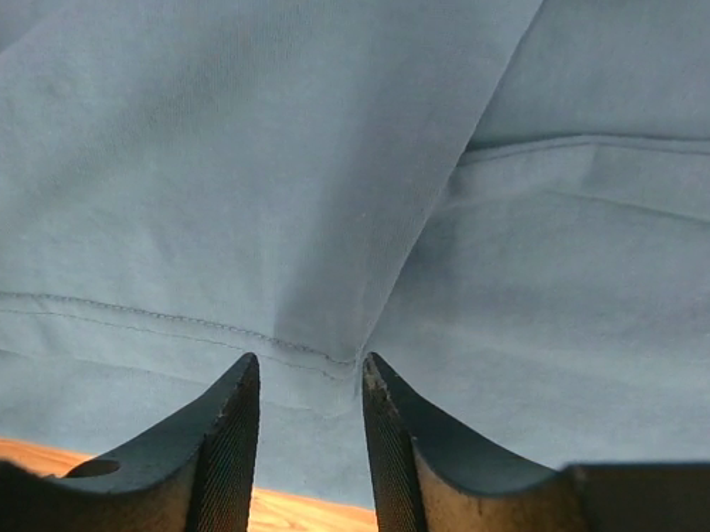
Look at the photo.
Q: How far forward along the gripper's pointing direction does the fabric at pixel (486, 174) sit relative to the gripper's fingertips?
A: 2.4 cm
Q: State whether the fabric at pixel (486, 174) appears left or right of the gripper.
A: right
